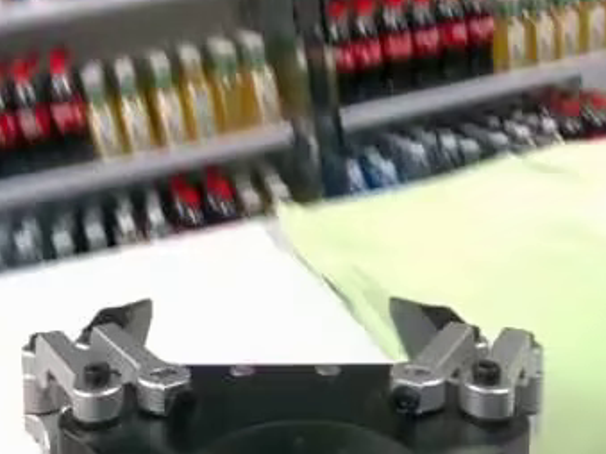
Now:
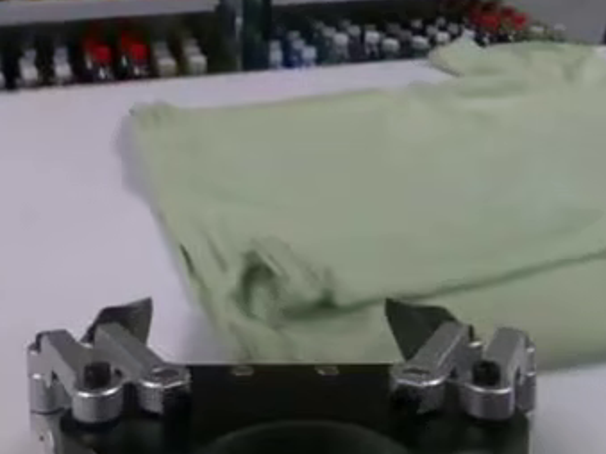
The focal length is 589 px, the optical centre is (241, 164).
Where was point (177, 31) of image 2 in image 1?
[257, 162]
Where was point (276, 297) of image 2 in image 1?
hidden
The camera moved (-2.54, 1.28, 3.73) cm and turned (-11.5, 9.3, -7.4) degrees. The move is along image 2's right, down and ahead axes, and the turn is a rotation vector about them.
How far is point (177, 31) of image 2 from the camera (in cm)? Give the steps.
In image 1: (257, 162)
Lens distortion: small
With the camera's turn undone = (257, 162) rotated by (11.5, -9.3, 7.4) degrees = (168, 37)
Disparity in x = 168 − 177 = -9 px, too small to triangulate
Depth by eye ≈ 146.7 cm
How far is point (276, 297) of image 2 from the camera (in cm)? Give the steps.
In image 1: hidden, so can't triangulate
Depth by eye ≈ 30.2 cm
